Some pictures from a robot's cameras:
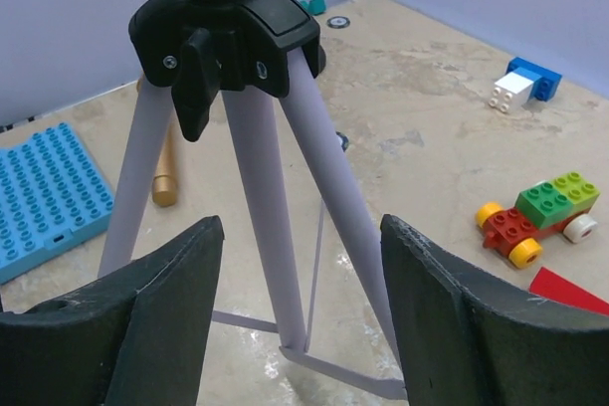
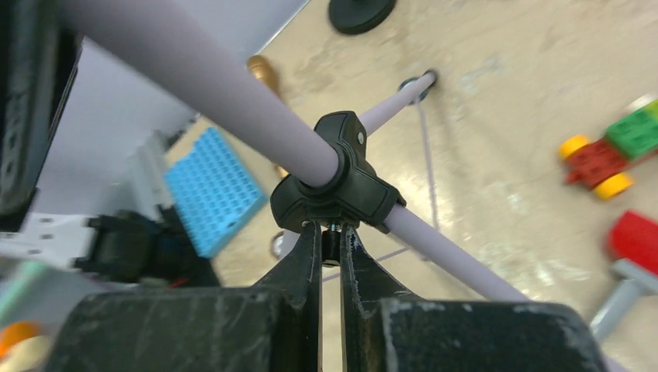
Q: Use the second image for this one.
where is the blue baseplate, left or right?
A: left
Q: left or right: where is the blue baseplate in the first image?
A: left
